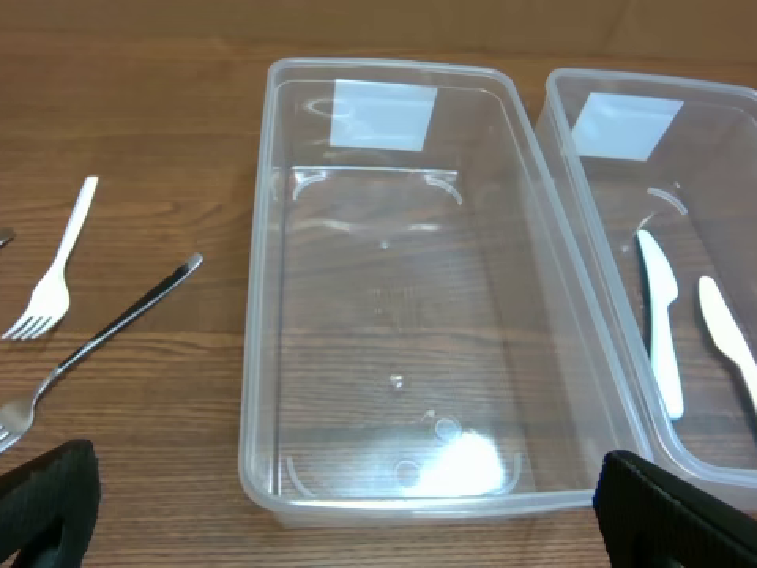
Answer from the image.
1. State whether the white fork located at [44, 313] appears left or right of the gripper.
The answer is left.
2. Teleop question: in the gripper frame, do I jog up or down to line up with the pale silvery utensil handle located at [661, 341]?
It's down in the gripper's frame.
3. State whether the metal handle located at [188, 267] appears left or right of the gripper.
The answer is left.
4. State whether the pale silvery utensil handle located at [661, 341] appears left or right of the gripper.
The answer is right.
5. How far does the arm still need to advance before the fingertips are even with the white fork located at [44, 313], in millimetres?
233 mm ahead.
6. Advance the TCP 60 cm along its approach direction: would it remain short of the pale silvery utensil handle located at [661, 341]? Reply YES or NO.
NO
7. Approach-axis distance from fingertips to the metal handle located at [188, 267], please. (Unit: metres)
0.277 m in the pointing direction.
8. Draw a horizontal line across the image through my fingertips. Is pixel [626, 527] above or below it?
In the image, pixel [626, 527] is below the fingertips.
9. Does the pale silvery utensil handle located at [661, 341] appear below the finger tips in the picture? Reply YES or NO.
NO.
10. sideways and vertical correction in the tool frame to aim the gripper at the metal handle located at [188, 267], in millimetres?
The gripper should go 120 mm to the left and 84 mm down.
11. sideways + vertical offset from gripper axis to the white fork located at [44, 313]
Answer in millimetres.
In the gripper's own frame, pointing the fingers straight at the white fork located at [44, 313] calls for a shift of 208 mm to the left and 98 mm down.
